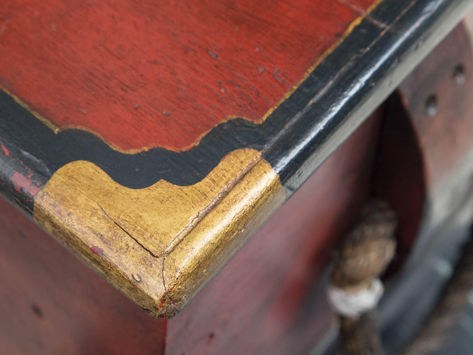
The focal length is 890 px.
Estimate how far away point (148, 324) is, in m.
0.38
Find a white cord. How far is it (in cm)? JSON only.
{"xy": [355, 299], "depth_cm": 49.6}
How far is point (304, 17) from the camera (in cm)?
38.4
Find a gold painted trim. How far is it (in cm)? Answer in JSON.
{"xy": [160, 225], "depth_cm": 33.2}
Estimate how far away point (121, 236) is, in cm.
33.2
